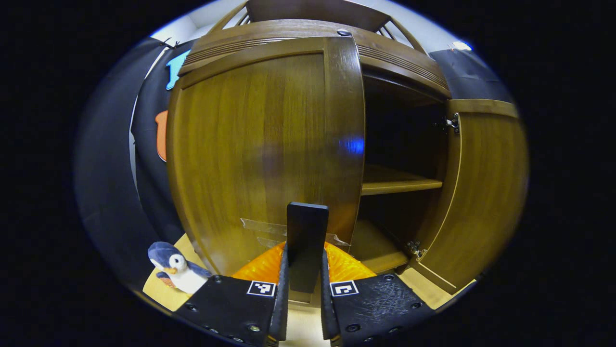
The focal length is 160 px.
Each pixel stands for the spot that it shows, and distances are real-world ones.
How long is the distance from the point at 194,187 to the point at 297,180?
138 millimetres

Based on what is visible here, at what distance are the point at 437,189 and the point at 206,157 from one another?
43.1 centimetres

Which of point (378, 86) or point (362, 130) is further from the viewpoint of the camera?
point (378, 86)

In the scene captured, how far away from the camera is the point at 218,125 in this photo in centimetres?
13.3

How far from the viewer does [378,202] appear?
1.829 ft

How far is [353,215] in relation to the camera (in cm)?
14.9

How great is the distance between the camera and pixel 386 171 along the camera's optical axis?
346 mm

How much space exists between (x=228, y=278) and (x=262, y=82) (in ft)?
0.586

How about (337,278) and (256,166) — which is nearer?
(337,278)

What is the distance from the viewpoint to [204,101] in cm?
12.5

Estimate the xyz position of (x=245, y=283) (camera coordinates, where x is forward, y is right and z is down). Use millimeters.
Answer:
(62, -34, 69)

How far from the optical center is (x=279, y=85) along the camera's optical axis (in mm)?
118

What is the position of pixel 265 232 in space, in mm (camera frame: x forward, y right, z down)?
(167, -48, 76)

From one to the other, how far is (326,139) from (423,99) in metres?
0.280

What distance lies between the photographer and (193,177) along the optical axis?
0.156 metres

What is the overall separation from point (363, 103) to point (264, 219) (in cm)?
16.8

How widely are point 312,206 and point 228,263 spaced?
236 mm

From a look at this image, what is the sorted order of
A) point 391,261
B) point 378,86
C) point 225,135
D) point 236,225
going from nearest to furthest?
point 225,135
point 236,225
point 378,86
point 391,261

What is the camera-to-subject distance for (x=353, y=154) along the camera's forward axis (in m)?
0.134

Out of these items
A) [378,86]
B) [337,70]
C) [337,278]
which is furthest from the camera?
[378,86]

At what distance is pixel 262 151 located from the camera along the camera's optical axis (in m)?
0.139

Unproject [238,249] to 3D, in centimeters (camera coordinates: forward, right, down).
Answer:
(18.6, -9.9, 12.2)
